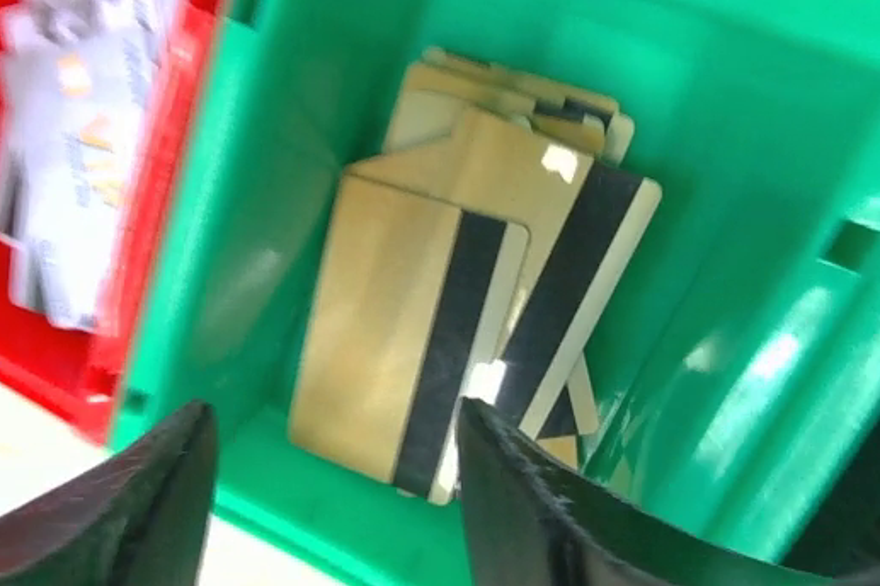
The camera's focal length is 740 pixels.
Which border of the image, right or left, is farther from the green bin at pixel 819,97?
left
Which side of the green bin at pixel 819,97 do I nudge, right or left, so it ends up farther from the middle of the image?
left
